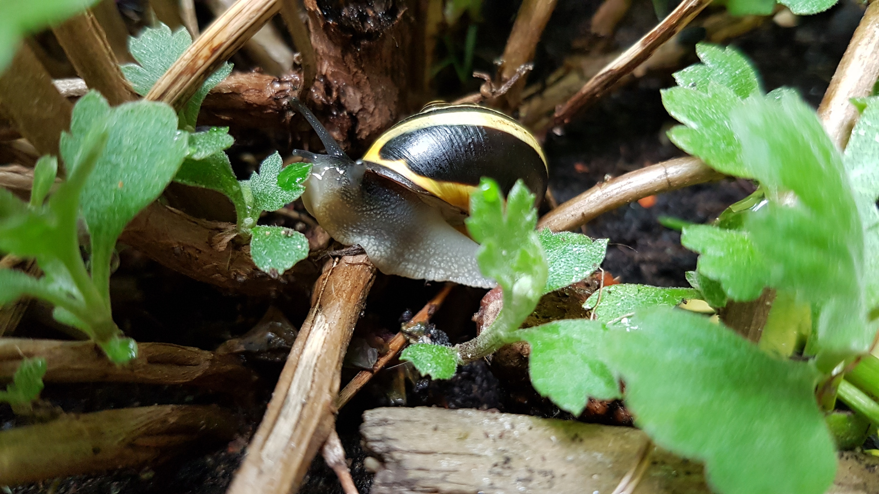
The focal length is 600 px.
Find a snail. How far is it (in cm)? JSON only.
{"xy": [419, 188], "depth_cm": 8.0}
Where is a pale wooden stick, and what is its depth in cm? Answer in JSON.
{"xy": [626, 190], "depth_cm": 7.1}
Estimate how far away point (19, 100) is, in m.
0.046
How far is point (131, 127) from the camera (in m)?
0.044
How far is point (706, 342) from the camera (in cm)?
4.1
